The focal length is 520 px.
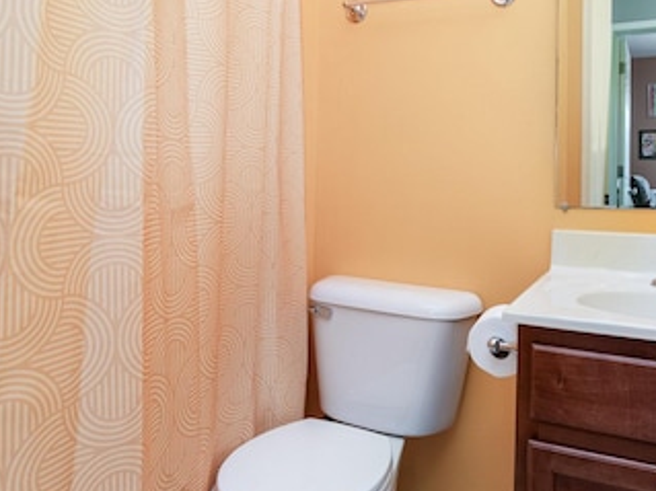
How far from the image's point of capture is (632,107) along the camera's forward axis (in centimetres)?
122

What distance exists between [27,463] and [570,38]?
141 cm

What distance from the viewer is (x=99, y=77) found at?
897 mm

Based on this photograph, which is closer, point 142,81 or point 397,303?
point 142,81

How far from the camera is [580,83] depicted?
126cm

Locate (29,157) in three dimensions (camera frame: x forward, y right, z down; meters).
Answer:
(0.83, -0.44, -0.14)

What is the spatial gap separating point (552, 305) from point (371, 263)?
0.68 metres

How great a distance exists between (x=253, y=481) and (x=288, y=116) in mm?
884

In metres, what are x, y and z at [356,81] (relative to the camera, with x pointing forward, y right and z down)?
(1.58, 0.10, -0.52)

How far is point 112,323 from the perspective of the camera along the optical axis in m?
0.93

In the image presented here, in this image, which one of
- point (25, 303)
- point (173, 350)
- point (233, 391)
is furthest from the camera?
point (233, 391)

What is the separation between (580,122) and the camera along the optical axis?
4.15 feet

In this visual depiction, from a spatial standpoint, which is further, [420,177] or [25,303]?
[420,177]

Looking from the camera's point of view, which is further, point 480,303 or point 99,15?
point 480,303

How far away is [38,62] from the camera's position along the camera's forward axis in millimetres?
817

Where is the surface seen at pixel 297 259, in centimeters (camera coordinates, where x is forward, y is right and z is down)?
(148, -7, 3)

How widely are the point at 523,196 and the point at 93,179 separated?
1019 mm

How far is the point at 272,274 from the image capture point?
140 cm

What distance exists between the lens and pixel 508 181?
1.37 m

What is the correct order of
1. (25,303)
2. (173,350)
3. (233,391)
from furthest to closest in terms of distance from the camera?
(233,391) > (173,350) > (25,303)

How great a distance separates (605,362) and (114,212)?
88 cm

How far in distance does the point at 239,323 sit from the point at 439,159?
0.70 m

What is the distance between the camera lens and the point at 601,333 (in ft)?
2.90
